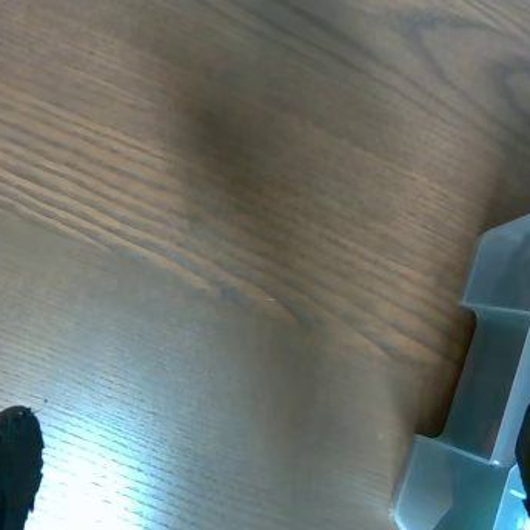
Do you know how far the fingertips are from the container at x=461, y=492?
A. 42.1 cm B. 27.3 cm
B
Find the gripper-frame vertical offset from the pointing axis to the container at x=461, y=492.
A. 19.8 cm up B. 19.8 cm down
B
